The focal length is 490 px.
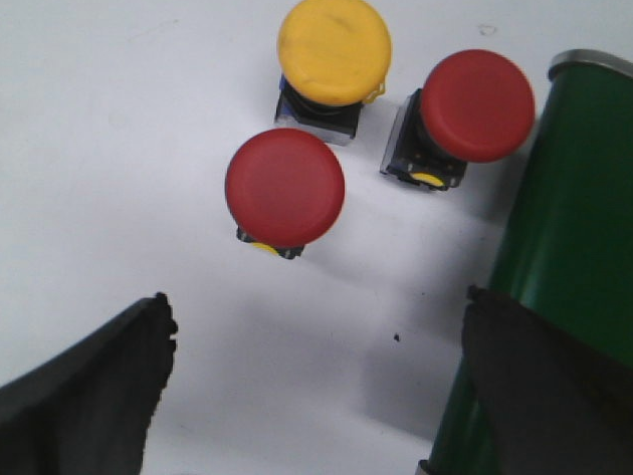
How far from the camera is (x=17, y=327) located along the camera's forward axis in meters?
0.218

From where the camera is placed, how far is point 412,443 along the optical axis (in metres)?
0.226

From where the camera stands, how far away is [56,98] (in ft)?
0.738

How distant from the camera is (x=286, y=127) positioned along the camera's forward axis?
8.63 inches

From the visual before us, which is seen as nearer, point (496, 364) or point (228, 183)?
point (496, 364)

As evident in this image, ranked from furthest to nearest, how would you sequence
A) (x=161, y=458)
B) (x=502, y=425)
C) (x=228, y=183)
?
(x=161, y=458), (x=228, y=183), (x=502, y=425)

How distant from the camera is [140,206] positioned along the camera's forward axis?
225 mm

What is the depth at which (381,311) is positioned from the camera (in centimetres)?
23.0

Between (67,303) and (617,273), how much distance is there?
0.217m

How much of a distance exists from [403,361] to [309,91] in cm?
13.2

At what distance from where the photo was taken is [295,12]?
160 mm

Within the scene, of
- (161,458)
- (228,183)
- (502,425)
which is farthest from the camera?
(161,458)

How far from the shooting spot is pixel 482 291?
0.116 meters

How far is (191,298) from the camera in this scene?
224 mm

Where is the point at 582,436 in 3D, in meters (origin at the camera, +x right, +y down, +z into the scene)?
(0.038, 0.029, 0.073)

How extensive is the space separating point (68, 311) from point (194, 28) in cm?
14.2

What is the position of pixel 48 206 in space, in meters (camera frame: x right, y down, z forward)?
(-0.120, -0.014, 0.222)

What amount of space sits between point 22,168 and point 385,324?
178mm

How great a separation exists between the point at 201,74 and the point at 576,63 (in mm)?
158

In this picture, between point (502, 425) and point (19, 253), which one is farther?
point (19, 253)

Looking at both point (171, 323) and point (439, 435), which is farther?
point (439, 435)

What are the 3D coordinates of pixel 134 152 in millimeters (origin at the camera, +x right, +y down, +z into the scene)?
(-84, -39, 226)

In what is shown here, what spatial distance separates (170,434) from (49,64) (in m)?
0.175
